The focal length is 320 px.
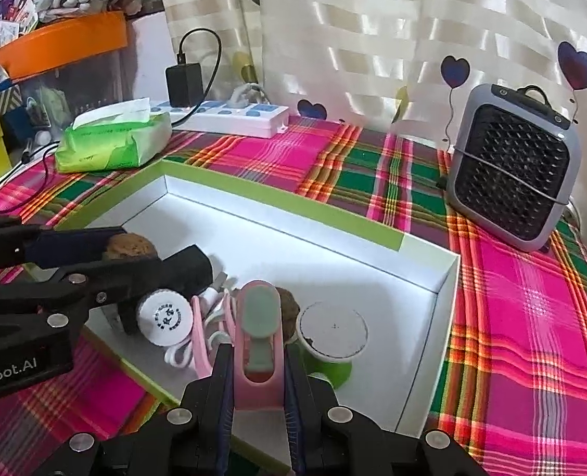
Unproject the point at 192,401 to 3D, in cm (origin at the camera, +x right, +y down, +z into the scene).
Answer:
(-2.8, 4.6, 7.9)

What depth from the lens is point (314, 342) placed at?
127mm

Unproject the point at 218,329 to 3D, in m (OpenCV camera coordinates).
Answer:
(-0.035, 0.044, 0.145)

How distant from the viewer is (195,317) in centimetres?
14.3

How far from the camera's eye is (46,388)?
0.398 ft

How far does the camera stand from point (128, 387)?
0.132 meters

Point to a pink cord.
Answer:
(200, 341)

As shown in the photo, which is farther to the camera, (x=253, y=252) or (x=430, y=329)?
(x=253, y=252)

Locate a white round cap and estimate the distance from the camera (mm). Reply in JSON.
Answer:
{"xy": [166, 318], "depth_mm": 137}

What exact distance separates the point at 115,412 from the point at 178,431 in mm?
89

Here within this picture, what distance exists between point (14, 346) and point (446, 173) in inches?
16.36

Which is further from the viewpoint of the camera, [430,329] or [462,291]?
[462,291]

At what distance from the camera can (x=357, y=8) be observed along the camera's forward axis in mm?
338

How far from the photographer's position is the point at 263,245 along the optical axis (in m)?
0.223

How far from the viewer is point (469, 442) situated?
11.9cm

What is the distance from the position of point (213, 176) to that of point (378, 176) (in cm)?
17.5

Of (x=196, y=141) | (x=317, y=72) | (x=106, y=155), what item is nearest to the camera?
(x=106, y=155)

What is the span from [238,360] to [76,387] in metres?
0.103

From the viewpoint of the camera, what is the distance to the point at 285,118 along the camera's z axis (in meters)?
0.426
